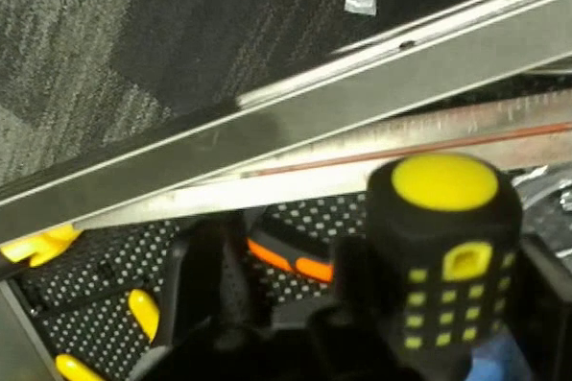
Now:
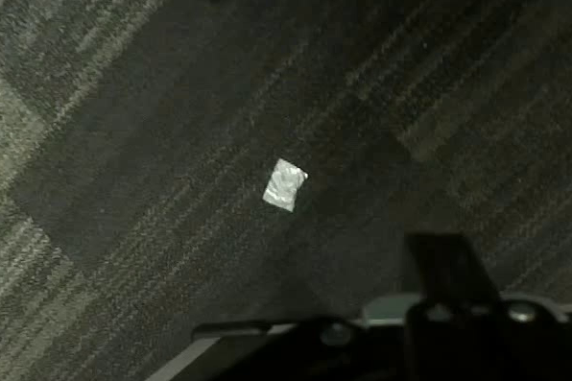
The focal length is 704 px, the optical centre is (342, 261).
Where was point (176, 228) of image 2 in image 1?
[269, 60]
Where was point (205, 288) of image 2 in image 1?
hidden
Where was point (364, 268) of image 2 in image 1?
hidden
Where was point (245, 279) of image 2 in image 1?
hidden
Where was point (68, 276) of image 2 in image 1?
hidden
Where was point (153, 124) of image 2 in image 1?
out of view
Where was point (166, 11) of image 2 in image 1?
out of view
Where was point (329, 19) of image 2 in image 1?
out of view
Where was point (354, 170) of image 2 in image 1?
out of view
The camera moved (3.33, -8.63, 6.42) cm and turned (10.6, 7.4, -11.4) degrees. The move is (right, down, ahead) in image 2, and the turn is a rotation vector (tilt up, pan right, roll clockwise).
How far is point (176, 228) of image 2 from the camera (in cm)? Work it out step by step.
Match in image 1: (269, 60)
Lens distortion: small
Corrected for the turn = (269, 60) rotated by (-10.6, -7.4, 11.4) degrees = (208, 173)
Shift in y = 173 − 228 = -55 px
Pixels from centre = 173 − 261 = -88 px
Depth = (focal length × move down − pixels from centre × move ahead) / shift = (704 × (-8.63) − (-88) × 6.42) / (-55) = (-6075.52 − (-564.96)) / (-55) = -5510.56 / (-55) = 100.2 cm
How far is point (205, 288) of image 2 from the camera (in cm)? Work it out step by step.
Match in image 1: hidden, so can't triangulate
Depth ≈ 101.0 cm
